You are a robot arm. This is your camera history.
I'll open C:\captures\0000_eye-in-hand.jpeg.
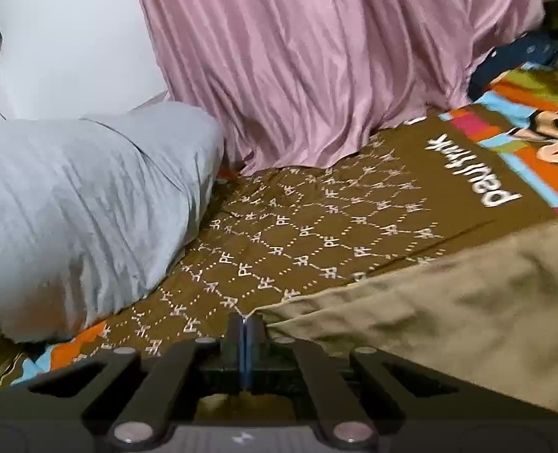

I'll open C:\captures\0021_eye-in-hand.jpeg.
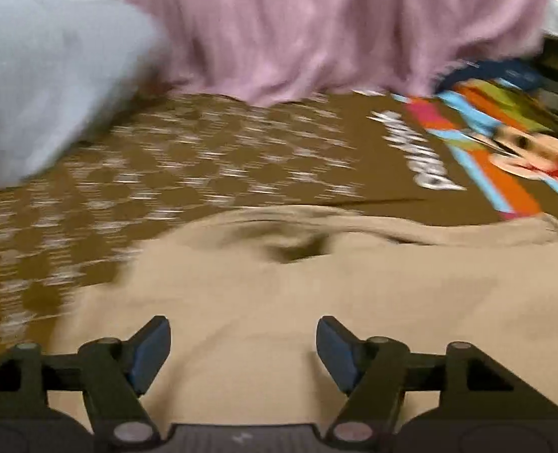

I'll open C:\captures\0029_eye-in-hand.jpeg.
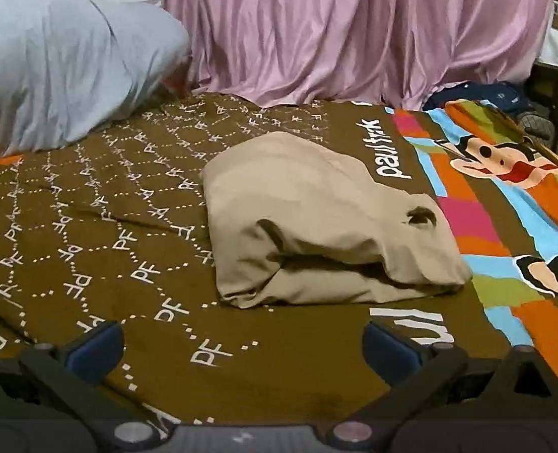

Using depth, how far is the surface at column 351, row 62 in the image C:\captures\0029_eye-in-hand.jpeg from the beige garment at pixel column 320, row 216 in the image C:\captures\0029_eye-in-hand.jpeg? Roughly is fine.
118 cm.
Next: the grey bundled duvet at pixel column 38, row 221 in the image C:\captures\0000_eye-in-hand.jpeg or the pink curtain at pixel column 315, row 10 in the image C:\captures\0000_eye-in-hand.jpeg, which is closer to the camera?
The grey bundled duvet.
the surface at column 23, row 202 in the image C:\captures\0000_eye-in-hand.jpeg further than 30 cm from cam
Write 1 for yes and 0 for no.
1
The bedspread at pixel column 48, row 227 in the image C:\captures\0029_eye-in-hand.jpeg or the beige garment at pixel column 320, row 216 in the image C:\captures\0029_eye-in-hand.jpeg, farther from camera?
The bedspread.
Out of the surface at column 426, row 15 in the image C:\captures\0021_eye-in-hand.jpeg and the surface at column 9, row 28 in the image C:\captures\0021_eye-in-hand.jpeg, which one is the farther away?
The surface at column 426, row 15 in the image C:\captures\0021_eye-in-hand.jpeg.
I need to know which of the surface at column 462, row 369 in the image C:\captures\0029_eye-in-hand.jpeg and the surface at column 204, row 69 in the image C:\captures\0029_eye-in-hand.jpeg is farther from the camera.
The surface at column 204, row 69 in the image C:\captures\0029_eye-in-hand.jpeg.
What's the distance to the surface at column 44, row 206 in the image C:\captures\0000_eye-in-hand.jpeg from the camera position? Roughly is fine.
60 cm.
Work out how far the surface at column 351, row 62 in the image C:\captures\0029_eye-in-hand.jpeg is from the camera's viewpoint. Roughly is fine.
131 cm.
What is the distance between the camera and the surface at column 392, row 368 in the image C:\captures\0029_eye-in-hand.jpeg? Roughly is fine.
12 cm.
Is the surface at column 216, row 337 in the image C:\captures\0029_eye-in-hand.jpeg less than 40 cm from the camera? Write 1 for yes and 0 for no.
1
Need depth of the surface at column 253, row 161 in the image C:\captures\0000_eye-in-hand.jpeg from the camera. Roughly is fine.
140 cm.
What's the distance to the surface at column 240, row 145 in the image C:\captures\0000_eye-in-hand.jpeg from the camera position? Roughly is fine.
142 cm.
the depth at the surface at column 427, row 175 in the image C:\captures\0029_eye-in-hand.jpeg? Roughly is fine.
71 cm.
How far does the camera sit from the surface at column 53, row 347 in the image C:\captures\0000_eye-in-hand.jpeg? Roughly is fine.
61 cm.
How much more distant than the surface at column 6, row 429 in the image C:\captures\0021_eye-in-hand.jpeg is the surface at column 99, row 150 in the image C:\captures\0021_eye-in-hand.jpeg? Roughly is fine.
61 cm.
